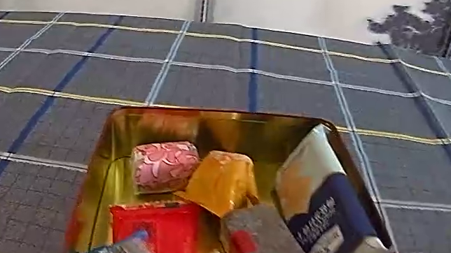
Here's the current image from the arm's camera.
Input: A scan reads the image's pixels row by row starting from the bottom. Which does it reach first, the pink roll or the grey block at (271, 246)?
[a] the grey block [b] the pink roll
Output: [a] the grey block
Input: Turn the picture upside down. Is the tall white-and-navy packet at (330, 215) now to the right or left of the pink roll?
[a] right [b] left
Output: [b] left
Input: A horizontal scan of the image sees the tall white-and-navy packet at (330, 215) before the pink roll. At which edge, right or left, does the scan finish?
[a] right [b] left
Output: [b] left
